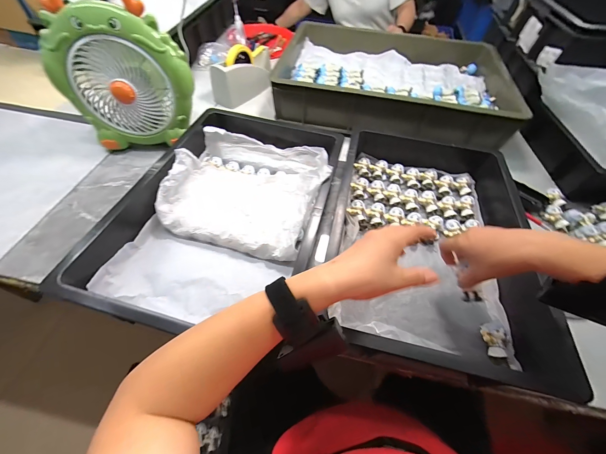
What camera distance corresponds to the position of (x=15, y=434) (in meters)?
1.061

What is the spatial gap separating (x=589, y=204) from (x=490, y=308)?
1.074 feet

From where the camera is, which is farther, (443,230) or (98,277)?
(443,230)

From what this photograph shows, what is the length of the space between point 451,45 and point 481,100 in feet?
0.684

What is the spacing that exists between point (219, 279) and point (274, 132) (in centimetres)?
34.4

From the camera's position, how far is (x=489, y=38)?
874mm

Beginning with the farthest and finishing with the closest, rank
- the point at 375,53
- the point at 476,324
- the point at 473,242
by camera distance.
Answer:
the point at 375,53
the point at 476,324
the point at 473,242

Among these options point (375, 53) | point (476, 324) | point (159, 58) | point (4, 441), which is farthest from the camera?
point (4, 441)

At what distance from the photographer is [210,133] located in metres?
0.533

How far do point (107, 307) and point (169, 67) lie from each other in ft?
1.377

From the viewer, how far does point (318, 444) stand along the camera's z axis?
346 millimetres

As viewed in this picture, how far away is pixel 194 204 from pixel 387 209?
0.362 m

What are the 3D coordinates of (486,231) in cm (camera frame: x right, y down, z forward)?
(23.0, 0.5, 32.3)

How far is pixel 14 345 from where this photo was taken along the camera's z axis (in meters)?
1.167

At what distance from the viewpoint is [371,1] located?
98.2cm

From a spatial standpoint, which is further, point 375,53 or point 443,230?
point 375,53

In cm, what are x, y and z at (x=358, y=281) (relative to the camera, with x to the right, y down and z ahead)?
(5.0, 4.9, 23.2)

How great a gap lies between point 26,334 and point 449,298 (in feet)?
5.749

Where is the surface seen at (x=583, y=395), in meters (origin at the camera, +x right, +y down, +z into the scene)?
(0.302, 0.182, 0.278)

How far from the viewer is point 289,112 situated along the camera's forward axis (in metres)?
0.639

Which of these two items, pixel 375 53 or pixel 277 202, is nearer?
pixel 277 202

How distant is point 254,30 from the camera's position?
0.948m

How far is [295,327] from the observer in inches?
8.72
